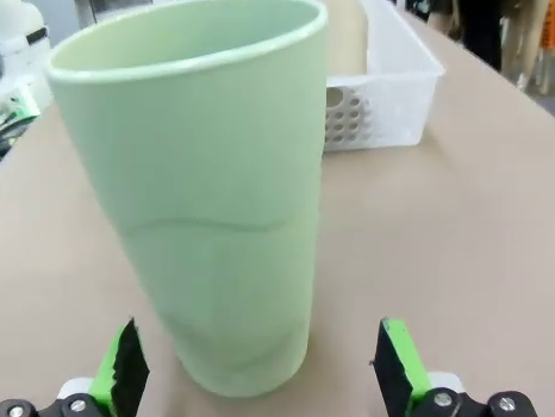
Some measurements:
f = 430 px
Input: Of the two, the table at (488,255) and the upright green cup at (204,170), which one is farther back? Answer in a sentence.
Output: As for the table at (488,255) and the upright green cup at (204,170), the farther away is the table.
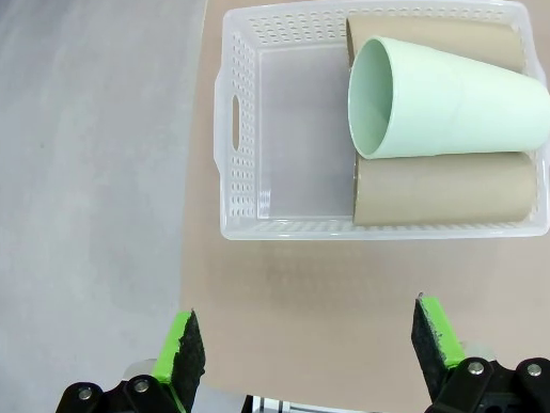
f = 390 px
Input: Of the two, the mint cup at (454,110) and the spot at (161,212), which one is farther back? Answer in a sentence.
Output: As for the mint cup at (454,110) and the spot at (161,212), the farther away is the spot at (161,212).
